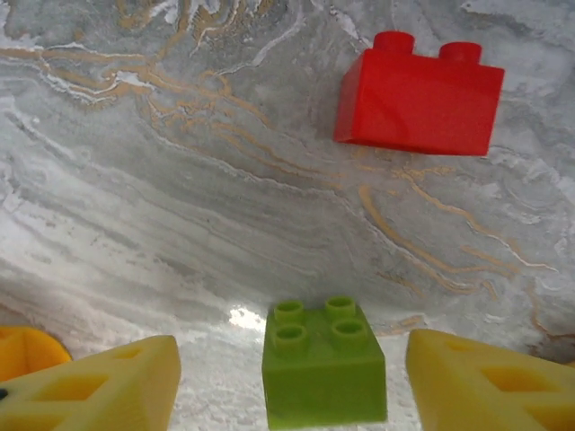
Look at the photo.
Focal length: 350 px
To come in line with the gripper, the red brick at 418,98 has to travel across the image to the left.
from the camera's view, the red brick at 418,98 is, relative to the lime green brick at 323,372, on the right.
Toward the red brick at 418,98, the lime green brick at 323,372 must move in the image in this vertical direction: up.
